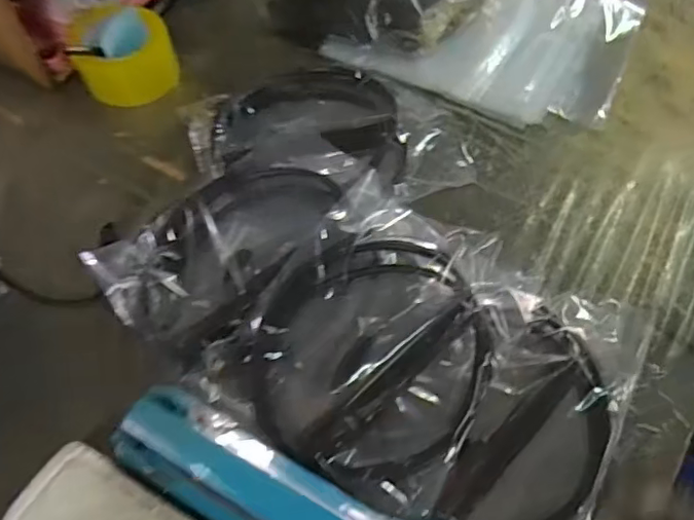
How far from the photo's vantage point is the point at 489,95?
0.769 m

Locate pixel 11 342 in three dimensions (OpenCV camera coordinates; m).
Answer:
(-0.341, 0.088, 0.640)

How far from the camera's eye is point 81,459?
1.631 feet

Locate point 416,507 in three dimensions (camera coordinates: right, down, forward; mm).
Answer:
(61, 215, 492)

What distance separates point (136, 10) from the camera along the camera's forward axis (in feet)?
2.584

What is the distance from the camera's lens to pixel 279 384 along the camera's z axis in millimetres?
542

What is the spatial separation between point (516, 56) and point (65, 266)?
0.613 meters

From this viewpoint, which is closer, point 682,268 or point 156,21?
point 682,268

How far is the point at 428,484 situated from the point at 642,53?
0.653 m

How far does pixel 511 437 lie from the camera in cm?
52.5

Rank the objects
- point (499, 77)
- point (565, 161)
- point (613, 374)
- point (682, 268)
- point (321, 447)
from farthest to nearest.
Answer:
point (499, 77) → point (565, 161) → point (682, 268) → point (613, 374) → point (321, 447)

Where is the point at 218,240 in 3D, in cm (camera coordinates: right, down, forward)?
(-13.0, -1.7, 62.9)

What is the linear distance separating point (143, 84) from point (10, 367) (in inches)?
14.74

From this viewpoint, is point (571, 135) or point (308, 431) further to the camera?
point (571, 135)

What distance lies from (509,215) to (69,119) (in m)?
0.569

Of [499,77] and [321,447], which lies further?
[499,77]

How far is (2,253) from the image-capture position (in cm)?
67.0

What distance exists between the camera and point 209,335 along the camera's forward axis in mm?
568

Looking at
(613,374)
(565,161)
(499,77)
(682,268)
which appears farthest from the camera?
(499,77)

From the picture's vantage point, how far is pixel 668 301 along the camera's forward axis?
0.601 meters

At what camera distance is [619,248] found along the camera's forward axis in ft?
2.111

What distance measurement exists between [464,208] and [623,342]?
23.5 cm

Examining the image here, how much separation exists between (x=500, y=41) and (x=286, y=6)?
29.3 centimetres
